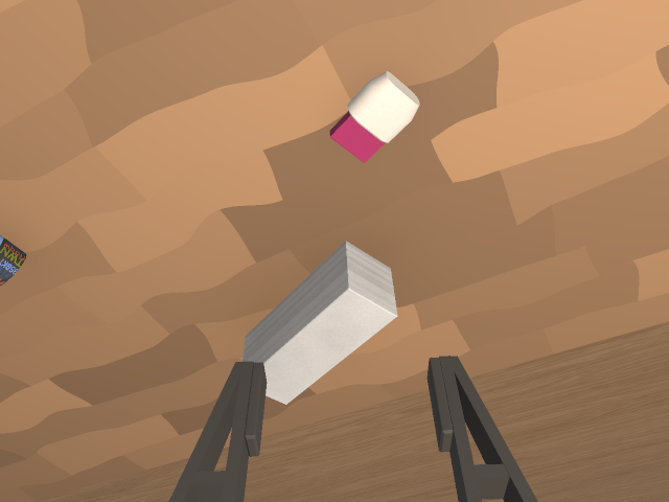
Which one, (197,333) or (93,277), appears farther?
(197,333)

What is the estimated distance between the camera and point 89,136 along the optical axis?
0.220m

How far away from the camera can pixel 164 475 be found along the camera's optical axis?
164.6 cm

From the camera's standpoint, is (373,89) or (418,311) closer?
(373,89)

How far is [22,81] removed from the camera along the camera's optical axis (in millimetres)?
205

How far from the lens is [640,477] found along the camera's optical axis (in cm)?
172.3

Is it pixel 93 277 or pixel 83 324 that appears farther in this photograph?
pixel 83 324

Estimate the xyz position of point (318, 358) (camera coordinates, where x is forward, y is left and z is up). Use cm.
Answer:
(26.0, 0.7, -4.8)

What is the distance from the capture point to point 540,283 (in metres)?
0.276

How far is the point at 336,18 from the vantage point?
0.194m

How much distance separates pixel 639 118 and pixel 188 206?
0.179m

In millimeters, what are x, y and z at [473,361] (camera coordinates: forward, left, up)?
(313, -74, -59)

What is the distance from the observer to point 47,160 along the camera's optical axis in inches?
8.91

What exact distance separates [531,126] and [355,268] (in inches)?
3.49

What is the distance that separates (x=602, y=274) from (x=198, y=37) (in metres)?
0.205

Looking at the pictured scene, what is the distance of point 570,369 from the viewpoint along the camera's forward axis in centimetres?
138.1

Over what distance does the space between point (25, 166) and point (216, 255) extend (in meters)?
0.083

